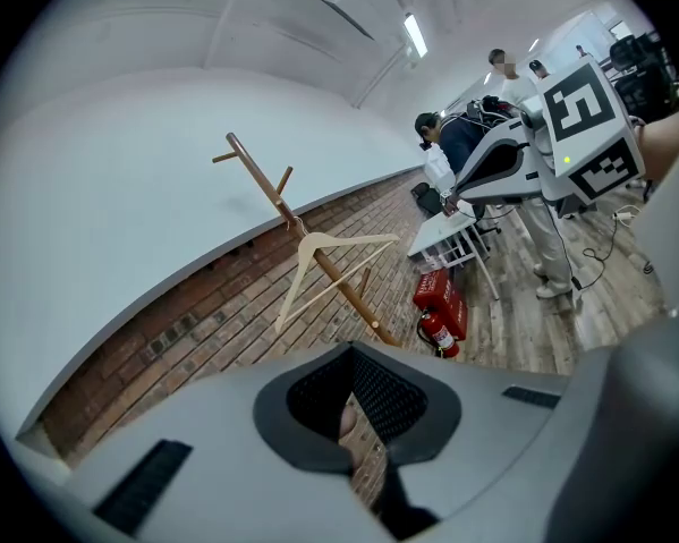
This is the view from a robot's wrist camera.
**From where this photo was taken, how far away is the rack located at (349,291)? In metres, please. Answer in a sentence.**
The rack located at (349,291) lies at roughly 0.49 m from the camera.

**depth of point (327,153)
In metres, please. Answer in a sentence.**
Point (327,153) lies at roughly 0.98 m from the camera.

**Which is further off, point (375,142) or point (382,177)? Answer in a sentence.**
Between point (375,142) and point (382,177), the greater distance from the camera belongs to point (375,142).

